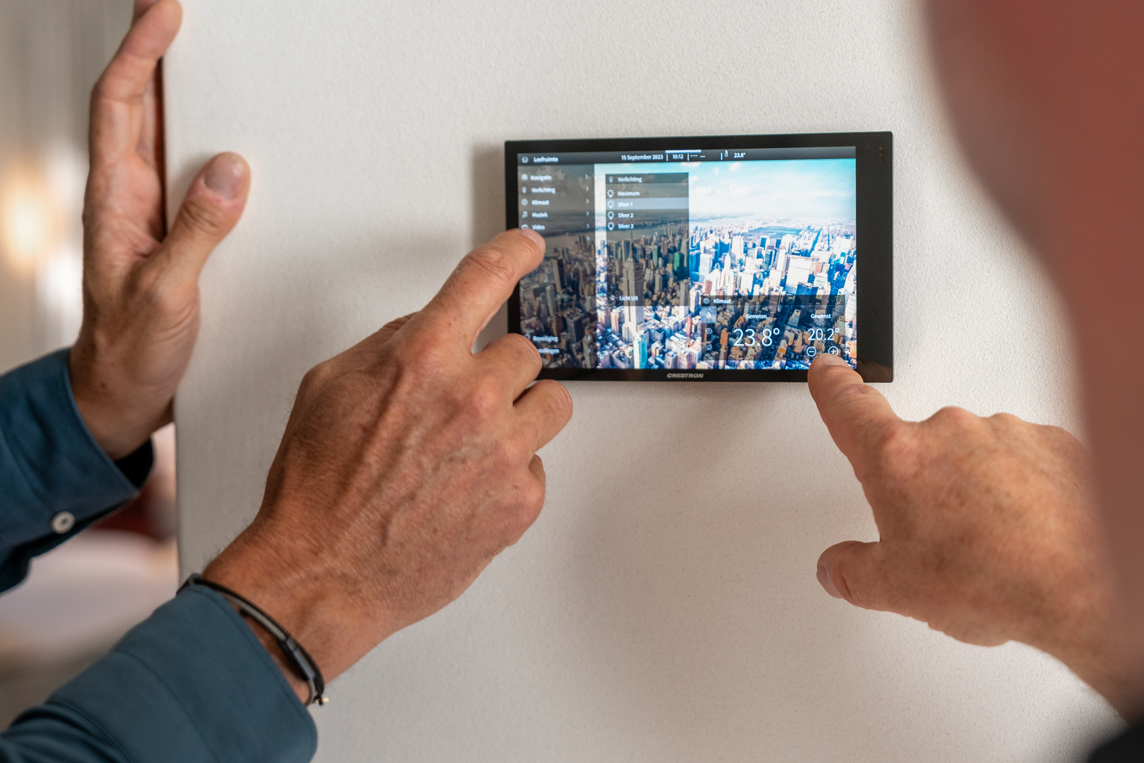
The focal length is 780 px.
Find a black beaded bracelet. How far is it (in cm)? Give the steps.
Pixel: (279, 636)
Endpoints: (196, 572), (329, 698)
Size in the image = sqrt((329 - 196)^2 + (698 - 572)^2) = 183 px
True size: about 6.8 cm
Depth = focal length * true size / size in the image = 780 * 6.8 / 183 = 29.0 cm
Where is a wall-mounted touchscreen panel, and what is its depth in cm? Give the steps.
Pixel: (705, 256)
Endpoints: (509, 222), (890, 256)
Size in the image = sqrt((890 - 509)^2 + (256 - 222)^2) = 383 px
True size: about 19.0 cm
Depth = focal length * true size / size in the image = 780 * 19.0 / 383 = 38.7 cm
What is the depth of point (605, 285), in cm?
39.5
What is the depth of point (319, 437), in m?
0.32
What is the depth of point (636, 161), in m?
0.39
